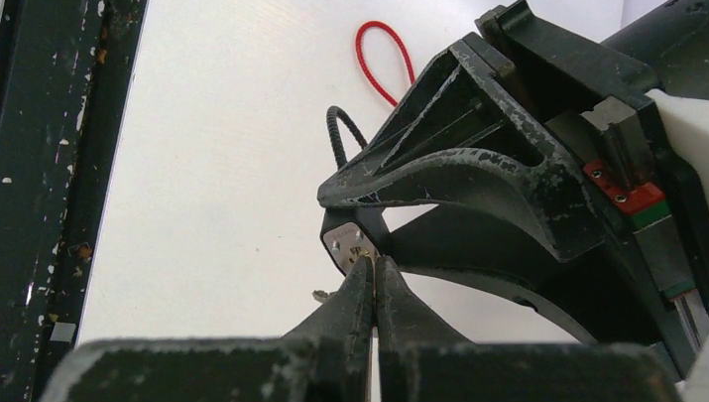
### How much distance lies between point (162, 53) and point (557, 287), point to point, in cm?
about 32 centimetres

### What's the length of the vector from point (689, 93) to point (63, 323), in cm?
about 36 centimetres

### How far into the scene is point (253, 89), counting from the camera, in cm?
about 36 centimetres

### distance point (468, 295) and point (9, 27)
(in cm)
about 49 centimetres

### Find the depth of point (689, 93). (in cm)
about 9 centimetres

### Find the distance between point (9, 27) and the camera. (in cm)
about 28 centimetres

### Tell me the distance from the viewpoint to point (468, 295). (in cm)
about 52 centimetres

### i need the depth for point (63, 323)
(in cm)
about 30 centimetres

